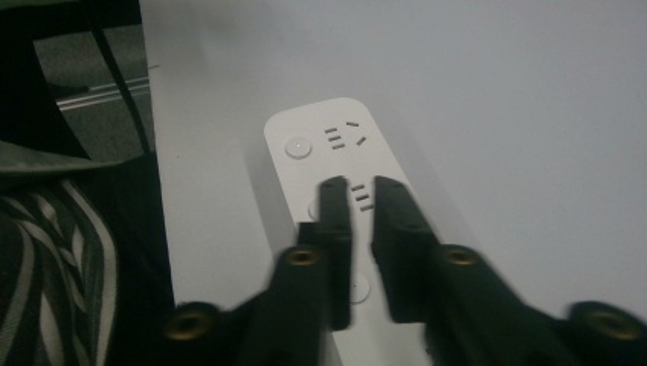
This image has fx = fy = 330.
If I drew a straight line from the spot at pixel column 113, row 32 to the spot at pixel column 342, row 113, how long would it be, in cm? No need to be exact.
147 cm

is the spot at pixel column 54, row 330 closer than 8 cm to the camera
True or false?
False

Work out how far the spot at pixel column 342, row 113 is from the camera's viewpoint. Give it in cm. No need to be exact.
21 cm

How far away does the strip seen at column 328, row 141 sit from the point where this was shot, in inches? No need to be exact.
8 in

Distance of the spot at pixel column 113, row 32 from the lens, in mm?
1293 mm

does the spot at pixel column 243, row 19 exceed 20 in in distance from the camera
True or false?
False

